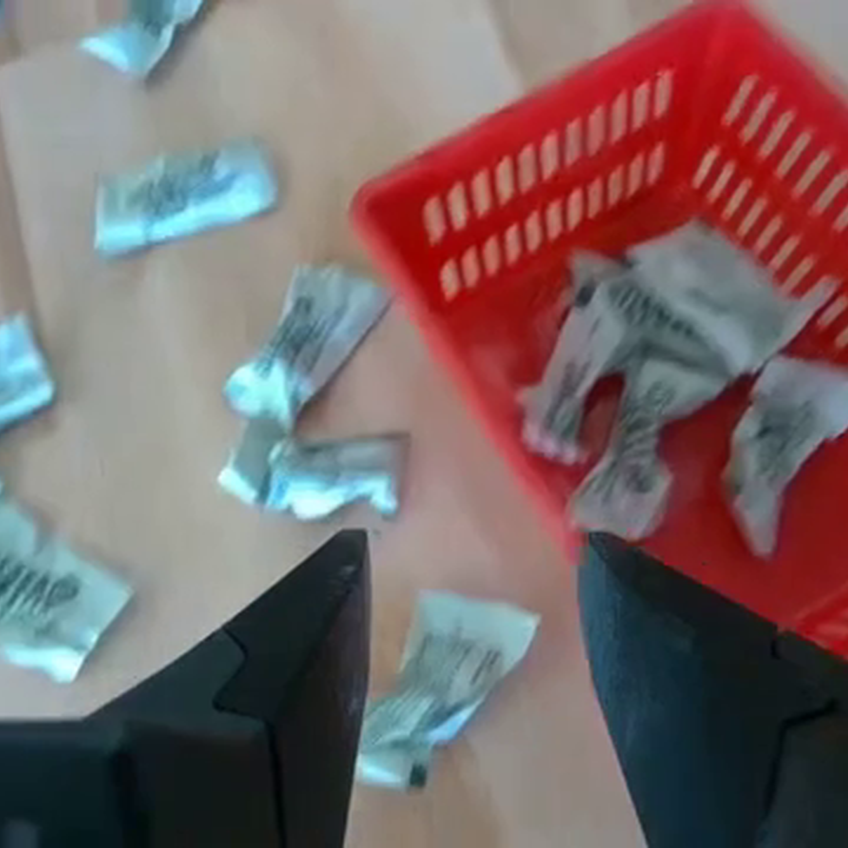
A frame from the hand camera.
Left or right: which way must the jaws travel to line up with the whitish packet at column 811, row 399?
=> right
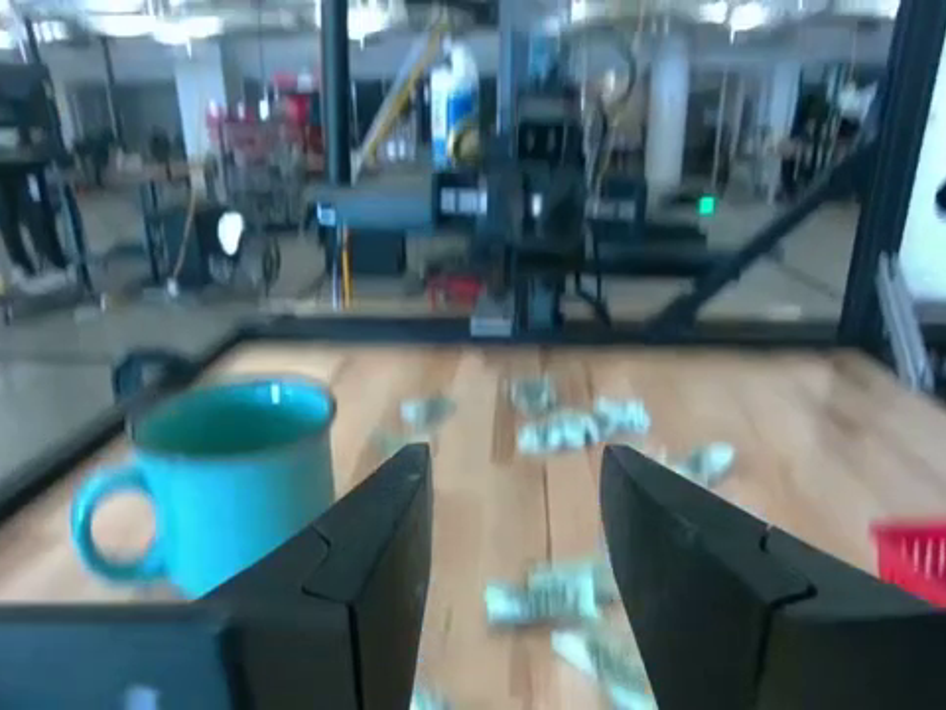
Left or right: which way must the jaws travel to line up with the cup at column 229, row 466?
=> left
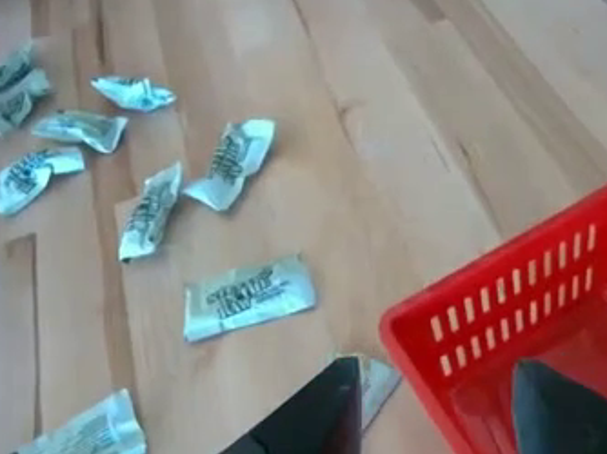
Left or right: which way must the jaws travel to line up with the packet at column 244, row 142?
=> left
